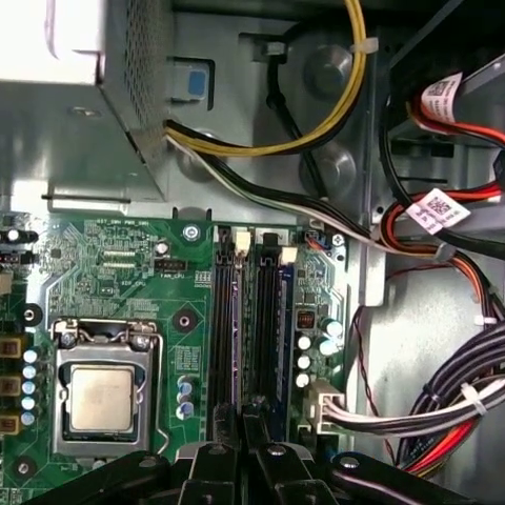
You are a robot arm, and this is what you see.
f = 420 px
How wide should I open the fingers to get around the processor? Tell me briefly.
Around 3.0 centimeters across.
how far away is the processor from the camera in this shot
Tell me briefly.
Depth: 19.8 centimeters.
